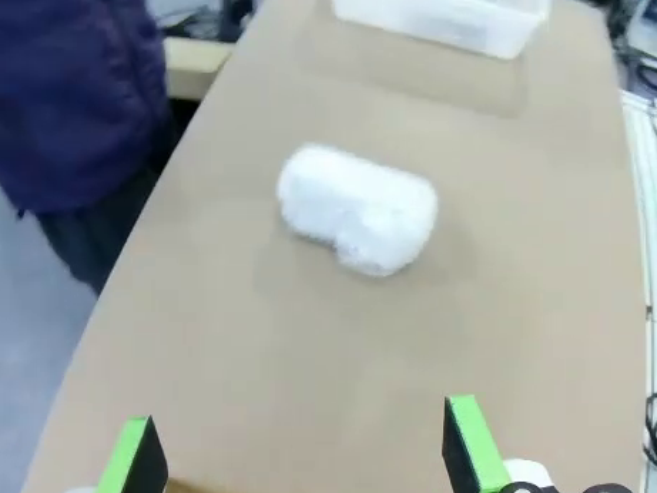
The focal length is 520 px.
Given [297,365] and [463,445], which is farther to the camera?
[297,365]

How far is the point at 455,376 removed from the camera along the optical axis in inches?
19.10

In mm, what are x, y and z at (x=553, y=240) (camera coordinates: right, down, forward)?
(267, -10, 576)

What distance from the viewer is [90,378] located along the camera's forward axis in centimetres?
45.7

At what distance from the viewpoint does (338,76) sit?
0.69 metres

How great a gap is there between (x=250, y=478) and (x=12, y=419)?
4.160 ft

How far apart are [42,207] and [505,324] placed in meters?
0.64

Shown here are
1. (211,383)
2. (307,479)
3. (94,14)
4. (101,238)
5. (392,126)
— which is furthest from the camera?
(101,238)

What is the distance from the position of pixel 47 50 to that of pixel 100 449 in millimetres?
436

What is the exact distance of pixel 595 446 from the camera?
45.5 cm

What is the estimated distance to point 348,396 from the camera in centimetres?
46.9

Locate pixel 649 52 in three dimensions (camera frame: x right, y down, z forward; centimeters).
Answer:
(167.0, -102.3, 220.2)

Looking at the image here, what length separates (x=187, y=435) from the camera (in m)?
0.44

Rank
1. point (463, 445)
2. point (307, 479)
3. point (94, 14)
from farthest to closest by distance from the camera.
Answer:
point (94, 14)
point (307, 479)
point (463, 445)

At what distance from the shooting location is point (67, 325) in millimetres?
1469

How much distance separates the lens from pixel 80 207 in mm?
705

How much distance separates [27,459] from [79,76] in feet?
3.96

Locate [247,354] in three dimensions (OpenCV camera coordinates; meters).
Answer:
(-0.077, 0.103, 0.483)

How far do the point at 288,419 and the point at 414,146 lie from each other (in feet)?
1.19

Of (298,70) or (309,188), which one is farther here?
(298,70)

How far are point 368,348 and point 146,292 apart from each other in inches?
9.14

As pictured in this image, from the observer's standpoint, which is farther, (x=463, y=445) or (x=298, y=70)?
(x=298, y=70)

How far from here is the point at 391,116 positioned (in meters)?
0.65
